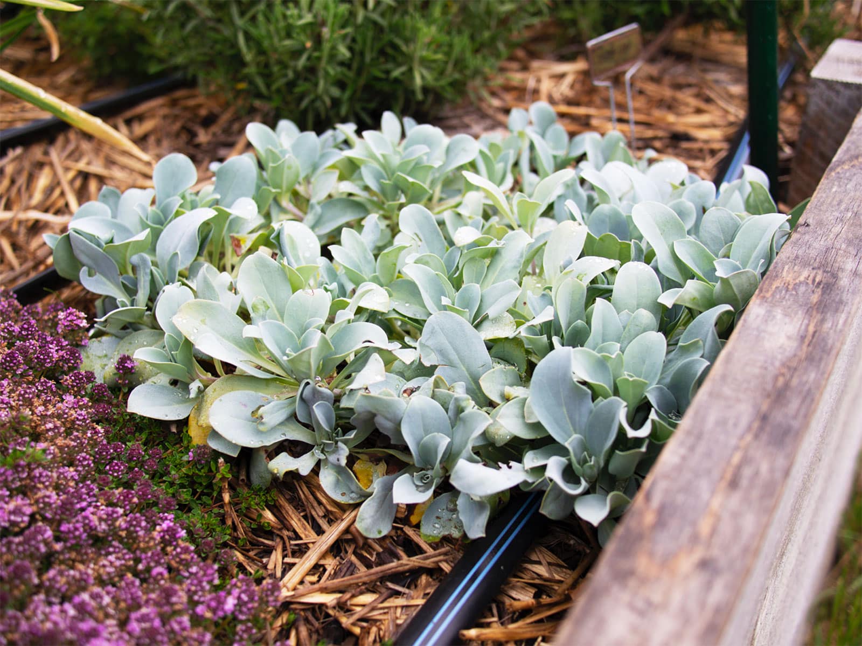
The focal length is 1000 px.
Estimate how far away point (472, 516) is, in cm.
42.6
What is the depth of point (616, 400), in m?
0.411
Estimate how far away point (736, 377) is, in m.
0.380
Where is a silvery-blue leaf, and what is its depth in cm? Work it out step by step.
Position in the image: (219, 334)
Opposite edges: (180, 306), (271, 375)
Span in pixels = sqrt((271 - 180)^2 + (375 - 306)^2) = 114 px
True span: about 5.3 cm
Depth = focal length * true span / span in pixels = 1000 * 5.3 / 114 = 46.5 cm
